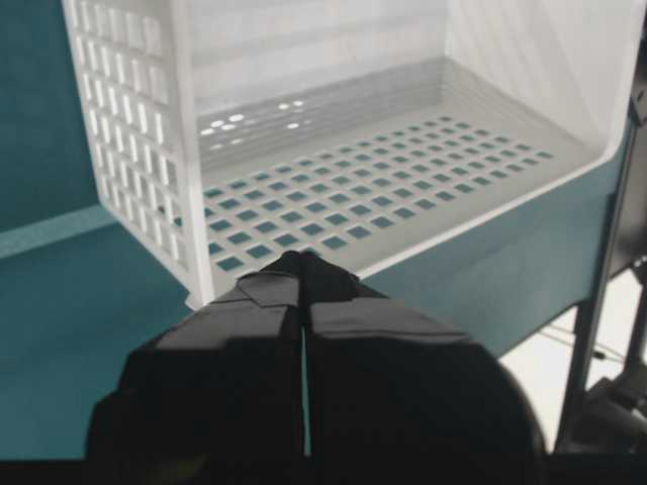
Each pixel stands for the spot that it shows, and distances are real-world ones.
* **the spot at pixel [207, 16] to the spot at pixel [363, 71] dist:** 12 cm
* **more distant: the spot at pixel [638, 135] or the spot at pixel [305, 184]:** the spot at pixel [638, 135]
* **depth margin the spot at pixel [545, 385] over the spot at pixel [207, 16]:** 54 cm
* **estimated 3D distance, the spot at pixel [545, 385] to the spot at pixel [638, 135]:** 36 cm
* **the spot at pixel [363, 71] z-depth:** 41 cm
